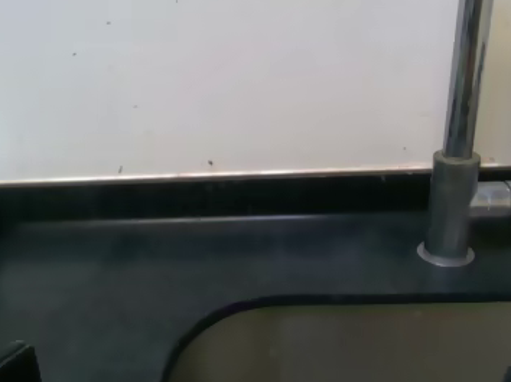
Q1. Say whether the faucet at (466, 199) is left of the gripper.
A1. No.

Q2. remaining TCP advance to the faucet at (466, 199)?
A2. 279 mm.

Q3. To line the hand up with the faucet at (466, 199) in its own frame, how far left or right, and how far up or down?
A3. 159 mm to the right, 101 mm down.

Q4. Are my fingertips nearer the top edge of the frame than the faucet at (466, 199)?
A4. No.

